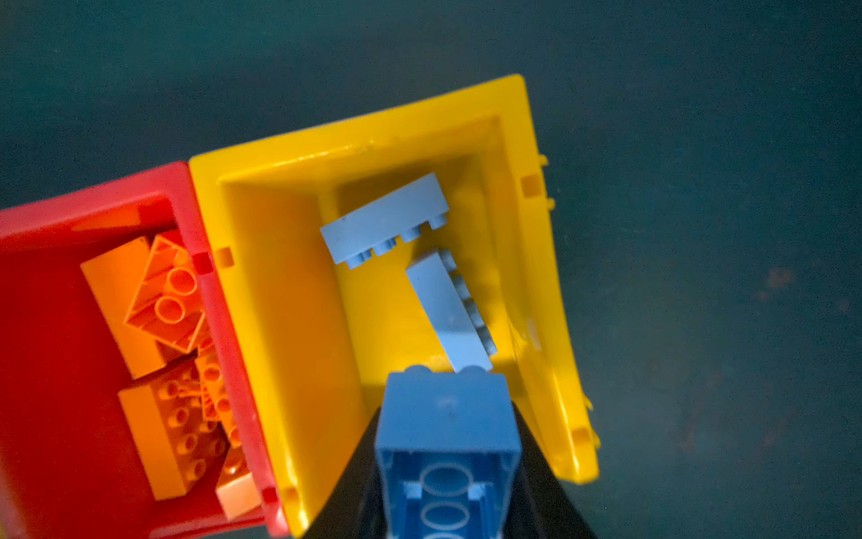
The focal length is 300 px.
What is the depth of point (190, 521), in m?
0.156
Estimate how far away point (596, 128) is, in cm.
17.4
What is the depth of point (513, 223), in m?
0.116
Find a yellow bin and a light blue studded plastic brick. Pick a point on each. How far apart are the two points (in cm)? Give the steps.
Yellow bin: at (330, 326), depth ≈ 16.3 cm
Light blue studded plastic brick: at (459, 326), depth ≈ 14.9 cm
Gap in the image plane ≈ 6.8 cm
Depth gap = 16.3 - 14.9 = 1.4 cm
Total distance = √(gap in the image plane² + depth gap²) = √(6.8² + 1.4²) = 6.9 cm
